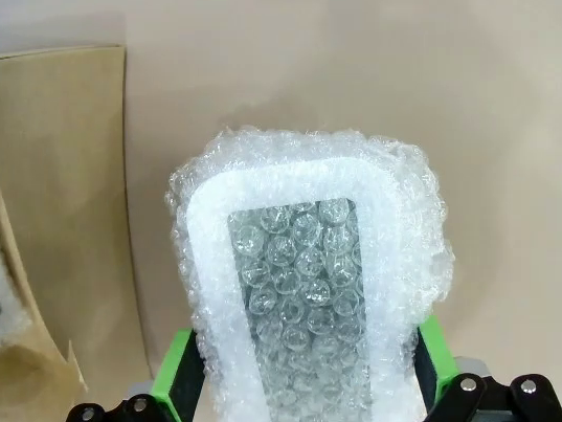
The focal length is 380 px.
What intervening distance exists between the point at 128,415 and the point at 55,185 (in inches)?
3.11

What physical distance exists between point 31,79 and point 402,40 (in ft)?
0.438

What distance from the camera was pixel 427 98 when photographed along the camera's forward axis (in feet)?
0.470

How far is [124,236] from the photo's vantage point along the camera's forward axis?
0.595ft

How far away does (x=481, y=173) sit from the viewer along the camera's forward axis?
0.152 meters

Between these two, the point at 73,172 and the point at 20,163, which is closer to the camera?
the point at 20,163

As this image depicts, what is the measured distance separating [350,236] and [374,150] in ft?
0.086

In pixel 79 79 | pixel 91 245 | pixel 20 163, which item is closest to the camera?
pixel 20 163

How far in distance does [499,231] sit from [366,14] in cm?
11.6

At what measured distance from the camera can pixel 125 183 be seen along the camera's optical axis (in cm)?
17.6

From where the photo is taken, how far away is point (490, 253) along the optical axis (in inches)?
6.57

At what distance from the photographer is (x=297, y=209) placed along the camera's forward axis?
11.0cm

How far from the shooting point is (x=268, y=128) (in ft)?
0.518

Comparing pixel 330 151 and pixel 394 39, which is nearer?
pixel 330 151

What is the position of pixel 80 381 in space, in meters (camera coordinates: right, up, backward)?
(-0.083, -0.069, -0.130)

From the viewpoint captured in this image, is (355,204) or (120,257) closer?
(355,204)

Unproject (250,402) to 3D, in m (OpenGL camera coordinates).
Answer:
(-0.012, -0.070, -0.127)

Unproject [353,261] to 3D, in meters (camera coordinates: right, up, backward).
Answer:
(0.022, -0.015, -0.113)

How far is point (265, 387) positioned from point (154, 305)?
4.18 inches

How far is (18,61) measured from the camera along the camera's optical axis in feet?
0.285

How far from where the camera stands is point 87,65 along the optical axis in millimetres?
124

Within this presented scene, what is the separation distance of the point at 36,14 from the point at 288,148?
0.155m

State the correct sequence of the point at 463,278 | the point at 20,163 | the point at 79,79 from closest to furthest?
1. the point at 20,163
2. the point at 79,79
3. the point at 463,278
